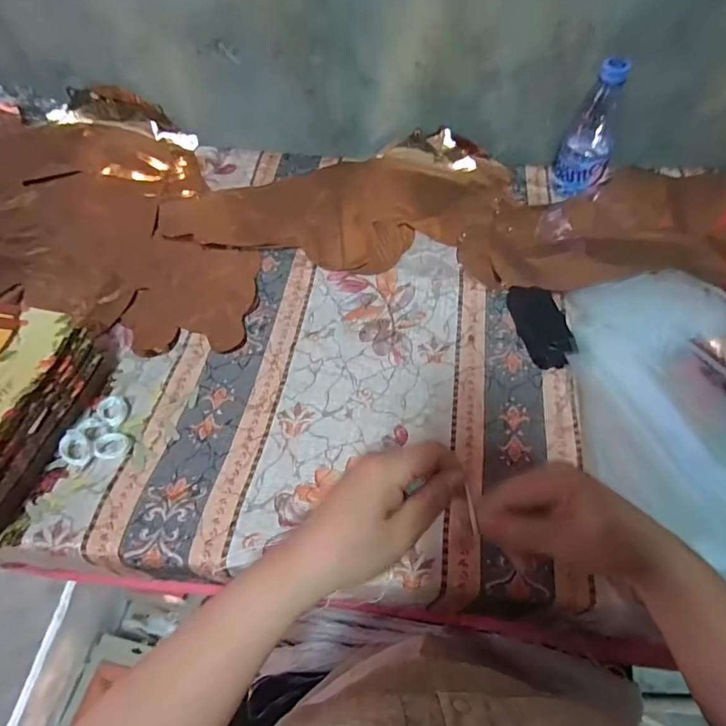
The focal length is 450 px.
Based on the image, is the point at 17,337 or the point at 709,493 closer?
the point at 709,493

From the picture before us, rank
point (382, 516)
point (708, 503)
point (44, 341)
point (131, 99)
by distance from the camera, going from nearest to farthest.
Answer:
point (382, 516)
point (708, 503)
point (44, 341)
point (131, 99)

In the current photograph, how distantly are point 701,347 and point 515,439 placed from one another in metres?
0.223

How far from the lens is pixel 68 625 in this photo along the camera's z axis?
779 mm

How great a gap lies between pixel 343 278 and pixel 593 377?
315mm

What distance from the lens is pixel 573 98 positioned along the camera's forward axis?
59.5 centimetres

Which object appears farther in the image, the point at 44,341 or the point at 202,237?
the point at 202,237

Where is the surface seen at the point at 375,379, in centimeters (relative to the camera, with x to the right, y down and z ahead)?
(1.5, 2.0, 49.8)

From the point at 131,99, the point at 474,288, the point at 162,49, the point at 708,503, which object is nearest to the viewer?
the point at 708,503

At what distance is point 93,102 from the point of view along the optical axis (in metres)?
0.684

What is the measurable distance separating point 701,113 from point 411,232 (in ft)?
1.307

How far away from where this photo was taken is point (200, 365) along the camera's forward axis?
51.7cm

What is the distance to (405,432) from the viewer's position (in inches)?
17.95

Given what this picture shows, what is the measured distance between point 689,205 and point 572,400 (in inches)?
13.29

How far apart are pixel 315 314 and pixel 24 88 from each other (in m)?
0.555

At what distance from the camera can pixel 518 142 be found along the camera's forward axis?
661 millimetres

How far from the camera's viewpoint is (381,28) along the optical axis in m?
0.568

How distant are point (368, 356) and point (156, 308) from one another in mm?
263

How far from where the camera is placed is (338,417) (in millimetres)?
470

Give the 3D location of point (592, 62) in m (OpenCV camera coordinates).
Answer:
(0.279, -0.360, 0.556)

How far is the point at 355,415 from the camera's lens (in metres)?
0.471

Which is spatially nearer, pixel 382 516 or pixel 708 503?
pixel 382 516

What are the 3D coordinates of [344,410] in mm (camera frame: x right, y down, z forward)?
(-18, 51, 476)
